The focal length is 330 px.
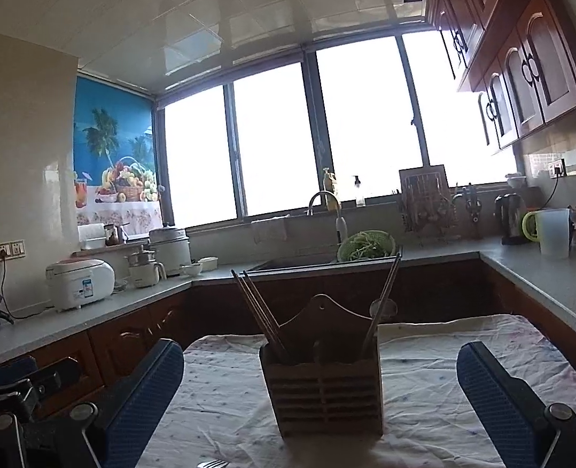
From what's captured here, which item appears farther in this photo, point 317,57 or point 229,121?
point 229,121

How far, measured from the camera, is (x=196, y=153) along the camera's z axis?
98.88 inches

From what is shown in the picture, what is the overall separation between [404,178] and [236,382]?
1458mm

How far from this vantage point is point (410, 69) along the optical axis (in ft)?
6.304

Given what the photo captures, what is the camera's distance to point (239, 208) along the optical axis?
2401 millimetres

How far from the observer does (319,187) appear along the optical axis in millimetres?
2201

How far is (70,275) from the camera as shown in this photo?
3.978 feet

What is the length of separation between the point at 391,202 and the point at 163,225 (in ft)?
5.683

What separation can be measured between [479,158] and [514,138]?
65.9 cm

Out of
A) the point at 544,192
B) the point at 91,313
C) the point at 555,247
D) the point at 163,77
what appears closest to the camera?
the point at 555,247

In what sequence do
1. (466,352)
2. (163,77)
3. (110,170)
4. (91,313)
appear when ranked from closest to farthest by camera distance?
(466,352), (91,313), (110,170), (163,77)

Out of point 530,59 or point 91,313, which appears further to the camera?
point 91,313

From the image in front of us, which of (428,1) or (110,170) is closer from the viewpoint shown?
(428,1)

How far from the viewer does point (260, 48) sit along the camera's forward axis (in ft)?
7.035

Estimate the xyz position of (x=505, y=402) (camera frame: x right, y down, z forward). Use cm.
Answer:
(5.7, 4.5, 6.5)

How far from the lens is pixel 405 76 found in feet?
6.342

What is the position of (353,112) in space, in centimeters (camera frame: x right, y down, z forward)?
(43.2, -82.1, 208.7)

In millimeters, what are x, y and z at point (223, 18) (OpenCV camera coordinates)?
(-414, -1291, 1644)

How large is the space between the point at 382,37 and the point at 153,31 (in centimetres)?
151.9

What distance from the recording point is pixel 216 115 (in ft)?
7.974

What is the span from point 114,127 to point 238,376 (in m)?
2.163

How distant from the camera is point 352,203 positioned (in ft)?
6.623

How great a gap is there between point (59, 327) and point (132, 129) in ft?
5.829
